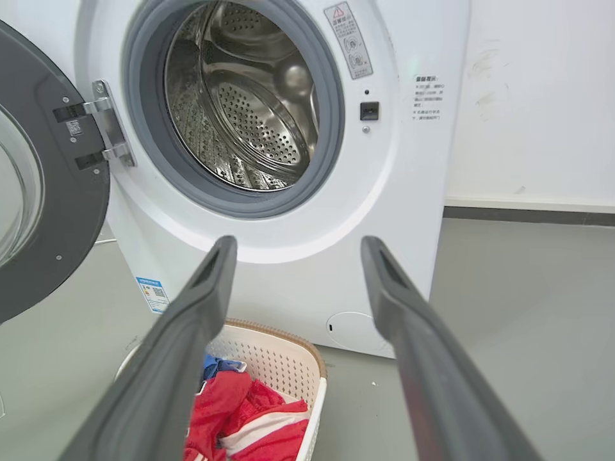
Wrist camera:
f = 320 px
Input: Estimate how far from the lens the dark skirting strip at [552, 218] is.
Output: around 97.6 cm
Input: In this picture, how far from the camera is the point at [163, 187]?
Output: around 55.4 cm
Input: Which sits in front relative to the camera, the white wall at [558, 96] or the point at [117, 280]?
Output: the white wall at [558, 96]
